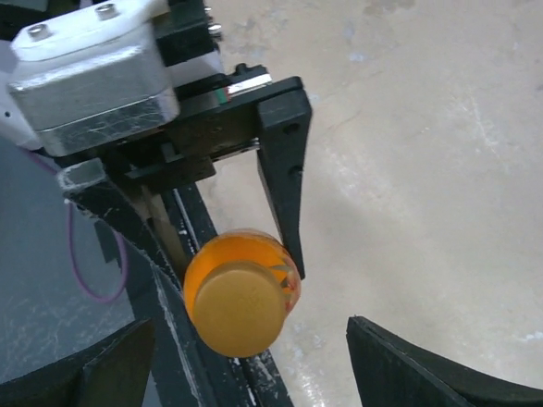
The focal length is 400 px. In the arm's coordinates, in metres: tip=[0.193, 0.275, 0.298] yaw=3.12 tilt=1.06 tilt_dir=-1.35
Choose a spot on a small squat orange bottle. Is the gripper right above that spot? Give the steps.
Small squat orange bottle: at (242, 281)
Spot straight below the gripper: (273, 327)
Error right in the image ~ -0.010 m
Error up in the image ~ 0.019 m
Image right, in the arm's axes = (cos(yaw), sin(yaw)) = (cos(3.12), sin(3.12)) = (-1.000, 0.022)
Image up, in the arm's axes = (-sin(yaw), cos(yaw)) = (-0.022, -1.000)
Move = error right * image right + error up * image up = -0.010 * (-1.000, 0.022) + 0.019 * (-0.022, -1.000) = (0.010, -0.019) m
Target = tip + move = (0.193, 0.275) + (0.010, -0.019) = (0.203, 0.256) m
Distance to move = sqrt(0.010**2 + (-0.019)**2) = 0.021 m
Lined up (within 0.02 m)? 0.021 >= 0.02, so no
